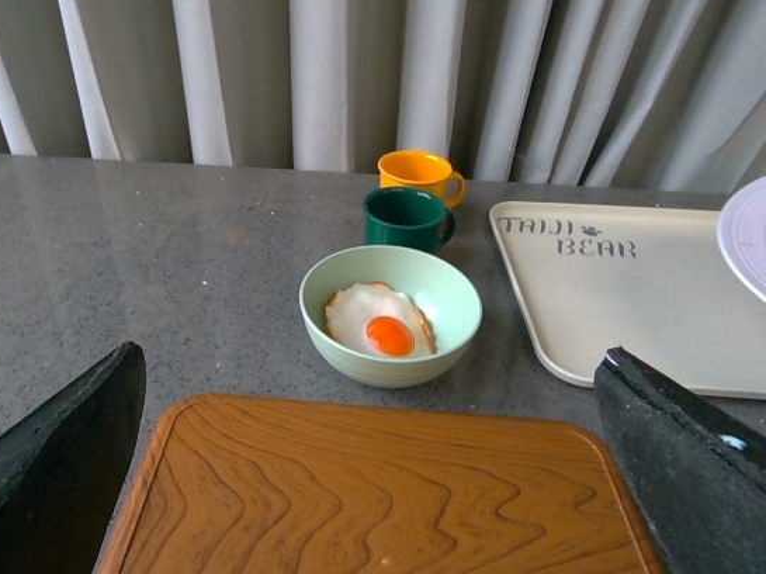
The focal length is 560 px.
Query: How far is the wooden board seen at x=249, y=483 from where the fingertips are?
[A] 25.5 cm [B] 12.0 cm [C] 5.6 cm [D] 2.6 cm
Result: [A] 25.5 cm
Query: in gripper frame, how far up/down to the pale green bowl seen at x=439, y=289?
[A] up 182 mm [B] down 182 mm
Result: [B] down 182 mm
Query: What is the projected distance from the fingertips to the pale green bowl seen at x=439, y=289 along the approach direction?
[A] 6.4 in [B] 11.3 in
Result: [B] 11.3 in
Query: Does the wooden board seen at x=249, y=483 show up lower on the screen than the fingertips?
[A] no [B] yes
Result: [B] yes
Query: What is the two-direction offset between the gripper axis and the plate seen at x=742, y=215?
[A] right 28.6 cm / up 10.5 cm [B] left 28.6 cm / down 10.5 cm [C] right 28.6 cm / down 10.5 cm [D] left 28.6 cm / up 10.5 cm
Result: [C] right 28.6 cm / down 10.5 cm
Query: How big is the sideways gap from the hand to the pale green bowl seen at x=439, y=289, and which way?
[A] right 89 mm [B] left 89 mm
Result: [A] right 89 mm
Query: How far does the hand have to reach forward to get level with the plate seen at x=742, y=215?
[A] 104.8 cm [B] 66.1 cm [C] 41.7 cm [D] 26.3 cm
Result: [D] 26.3 cm
